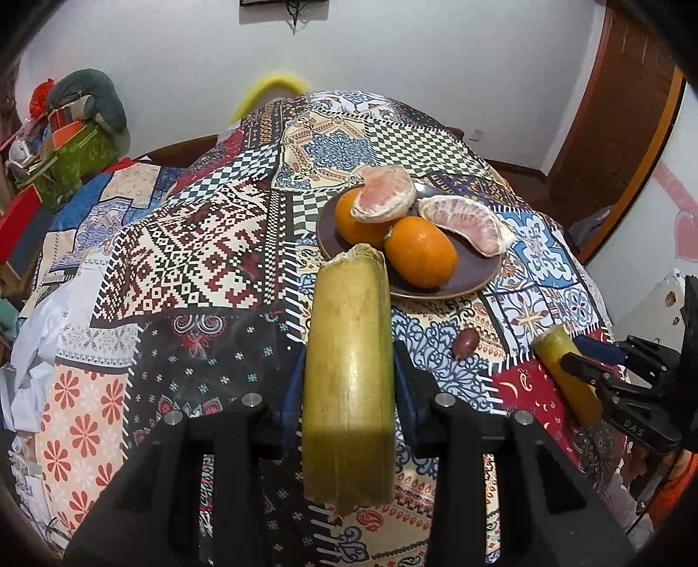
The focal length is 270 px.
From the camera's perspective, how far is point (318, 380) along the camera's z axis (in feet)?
0.293

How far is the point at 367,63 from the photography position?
3.397 ft

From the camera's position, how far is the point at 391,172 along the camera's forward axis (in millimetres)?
224

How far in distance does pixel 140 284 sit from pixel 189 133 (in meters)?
1.405

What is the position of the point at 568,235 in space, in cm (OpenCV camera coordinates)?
(149.3, -31.5, 135.9)

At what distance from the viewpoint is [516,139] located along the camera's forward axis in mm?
1524

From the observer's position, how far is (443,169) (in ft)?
1.390

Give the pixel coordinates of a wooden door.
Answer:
[619, 109]

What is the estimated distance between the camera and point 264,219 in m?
0.273

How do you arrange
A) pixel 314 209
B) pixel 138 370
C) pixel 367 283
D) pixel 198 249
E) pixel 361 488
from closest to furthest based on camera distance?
pixel 361 488 → pixel 367 283 → pixel 138 370 → pixel 198 249 → pixel 314 209

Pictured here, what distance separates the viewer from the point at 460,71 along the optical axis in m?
1.089

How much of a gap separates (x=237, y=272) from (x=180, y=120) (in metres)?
1.432

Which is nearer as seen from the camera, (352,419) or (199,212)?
(352,419)

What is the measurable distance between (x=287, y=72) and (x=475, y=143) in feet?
4.281

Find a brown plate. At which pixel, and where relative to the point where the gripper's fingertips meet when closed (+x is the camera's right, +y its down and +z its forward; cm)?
(471, 274), offset (11.3, -4.1, 10.0)

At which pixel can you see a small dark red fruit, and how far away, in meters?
(464, 340), 0.192 meters

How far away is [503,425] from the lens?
62 millimetres

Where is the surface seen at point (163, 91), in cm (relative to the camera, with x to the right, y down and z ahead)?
(-95.9, -97.4, 85.4)

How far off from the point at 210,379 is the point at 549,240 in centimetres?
45.5

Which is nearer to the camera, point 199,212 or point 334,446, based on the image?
point 334,446
